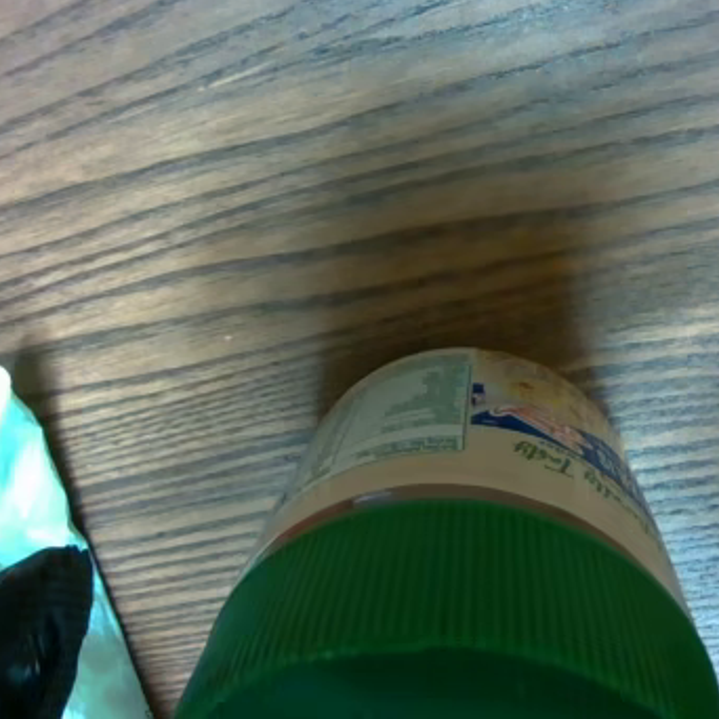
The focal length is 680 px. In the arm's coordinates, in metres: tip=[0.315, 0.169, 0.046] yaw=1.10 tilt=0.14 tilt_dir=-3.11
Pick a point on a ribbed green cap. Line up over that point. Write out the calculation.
Ribbed green cap: at (448, 610)
Where the gripper would land: (430, 428)
Offset right in the picture ≈ 0.006 m
Offset up in the picture ≈ 0.015 m (measured parallel to the ground, though from here the point appears below the landing spot)
Picture right, in the arm's axes = (cos(yaw), sin(yaw)) = (cos(1.10), sin(1.10)) = (0.454, 0.891)
Picture up, in the arm's axes = (-sin(yaw), cos(yaw)) = (-0.891, 0.454)
Move = offset right × picture right + offset up × picture up = 0.006 × (0.454, 0.891) + 0.015 × (-0.891, 0.454) = (-0.011, 0.012) m
Goal = tip + move = (0.315, 0.169) + (-0.011, 0.012) = (0.304, 0.181) m
Distance to move = √((-0.011)² + 0.012²) = 0.016 m
Lined up before the move (within 0.02 m)? 0.016 < 0.02, so yes
